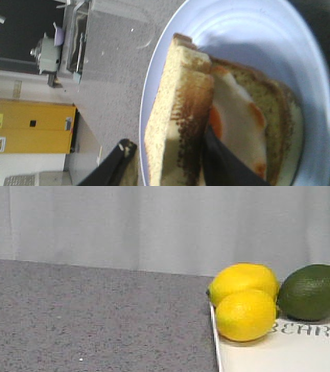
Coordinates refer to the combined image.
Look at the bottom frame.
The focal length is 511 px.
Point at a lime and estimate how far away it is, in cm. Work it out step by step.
Location: (313, 292)
Endpoints: (313, 265), (313, 322)
Size in the image = 322 - 265 = 57 px
Real size ≈ 6.9 cm
Depth = focal length * real size / size in the image = 511 * 6.9 / 57 = 61.9 cm
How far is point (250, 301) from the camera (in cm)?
55.1
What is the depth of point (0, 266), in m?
0.739
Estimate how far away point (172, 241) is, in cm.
74.0
